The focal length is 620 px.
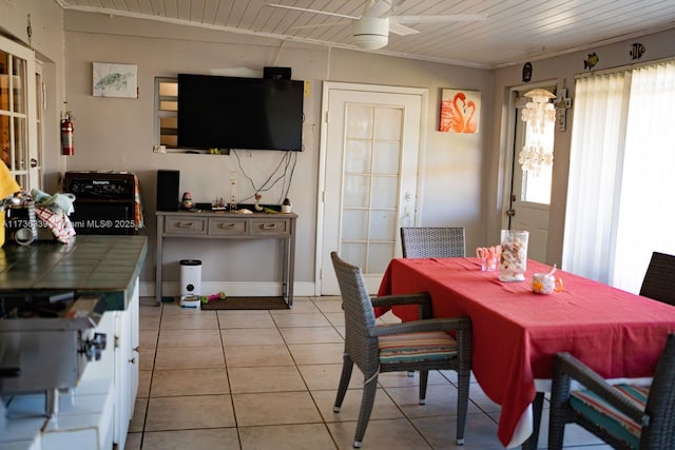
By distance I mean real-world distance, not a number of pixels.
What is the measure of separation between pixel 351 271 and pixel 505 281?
94 cm

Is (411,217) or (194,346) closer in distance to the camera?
(194,346)

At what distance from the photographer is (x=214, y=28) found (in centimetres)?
554

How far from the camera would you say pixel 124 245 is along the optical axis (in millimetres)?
3137

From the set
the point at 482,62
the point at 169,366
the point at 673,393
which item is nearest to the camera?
the point at 673,393

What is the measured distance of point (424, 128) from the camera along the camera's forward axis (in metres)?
6.16

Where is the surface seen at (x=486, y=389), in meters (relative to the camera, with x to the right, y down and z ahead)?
(0.66, 0.73, 2.74)

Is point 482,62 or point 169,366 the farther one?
point 482,62

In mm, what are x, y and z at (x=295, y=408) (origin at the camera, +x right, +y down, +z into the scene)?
(-229, 1010, 3414)

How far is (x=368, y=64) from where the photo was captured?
19.5 ft

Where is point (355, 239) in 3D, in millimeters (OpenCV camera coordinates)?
(184, 147, 6172)

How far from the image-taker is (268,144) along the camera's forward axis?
5.68 meters

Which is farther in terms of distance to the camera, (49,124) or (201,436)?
(49,124)

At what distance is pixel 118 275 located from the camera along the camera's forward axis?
2.36m

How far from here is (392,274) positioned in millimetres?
3969

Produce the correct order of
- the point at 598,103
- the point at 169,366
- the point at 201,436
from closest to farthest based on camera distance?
the point at 201,436 < the point at 169,366 < the point at 598,103

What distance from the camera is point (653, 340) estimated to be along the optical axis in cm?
260

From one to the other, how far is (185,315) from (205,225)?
80 cm

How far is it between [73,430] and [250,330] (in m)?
3.05

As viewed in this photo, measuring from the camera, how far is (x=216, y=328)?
4.89 m

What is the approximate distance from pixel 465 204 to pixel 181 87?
3.02 metres

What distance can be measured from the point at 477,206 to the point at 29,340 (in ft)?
17.2

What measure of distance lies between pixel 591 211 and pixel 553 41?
53.8 inches
